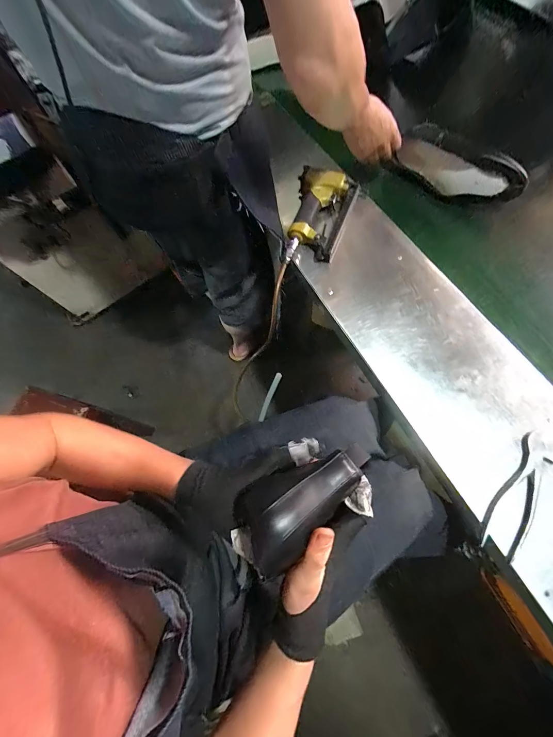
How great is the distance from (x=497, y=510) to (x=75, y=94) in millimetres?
891

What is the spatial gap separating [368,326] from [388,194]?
0.40 metres

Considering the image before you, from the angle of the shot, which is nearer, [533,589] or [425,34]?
[533,589]

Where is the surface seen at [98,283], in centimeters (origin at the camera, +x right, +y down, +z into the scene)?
(-76.5, -36.6, 123.6)

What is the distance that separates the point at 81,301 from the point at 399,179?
1.33 metres

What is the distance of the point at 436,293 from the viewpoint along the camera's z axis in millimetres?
529

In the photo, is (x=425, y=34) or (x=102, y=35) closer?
(x=102, y=35)

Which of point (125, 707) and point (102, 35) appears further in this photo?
point (102, 35)

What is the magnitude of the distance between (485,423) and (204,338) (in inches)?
46.23

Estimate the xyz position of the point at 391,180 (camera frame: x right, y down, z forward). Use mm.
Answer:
(272, -444, 680)

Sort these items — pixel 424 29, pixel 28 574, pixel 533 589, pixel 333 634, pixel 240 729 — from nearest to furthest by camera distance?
pixel 28 574, pixel 240 729, pixel 533 589, pixel 333 634, pixel 424 29

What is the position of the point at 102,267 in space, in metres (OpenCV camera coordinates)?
(-0.702, -0.409, 1.162)

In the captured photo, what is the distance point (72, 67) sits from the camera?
1.335 ft

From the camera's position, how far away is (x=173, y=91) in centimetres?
37.4

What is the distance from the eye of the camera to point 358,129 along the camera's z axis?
55.9 cm

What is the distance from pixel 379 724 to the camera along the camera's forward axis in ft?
2.99

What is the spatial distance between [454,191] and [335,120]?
1.143ft

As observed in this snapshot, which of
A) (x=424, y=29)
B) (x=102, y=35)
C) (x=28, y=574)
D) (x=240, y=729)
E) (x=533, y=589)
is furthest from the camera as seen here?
(x=424, y=29)

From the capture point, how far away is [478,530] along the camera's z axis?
0.40m

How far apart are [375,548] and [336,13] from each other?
2.142 ft

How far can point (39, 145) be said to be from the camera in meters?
0.73

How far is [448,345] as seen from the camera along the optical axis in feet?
1.62

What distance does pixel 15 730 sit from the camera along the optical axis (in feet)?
0.49
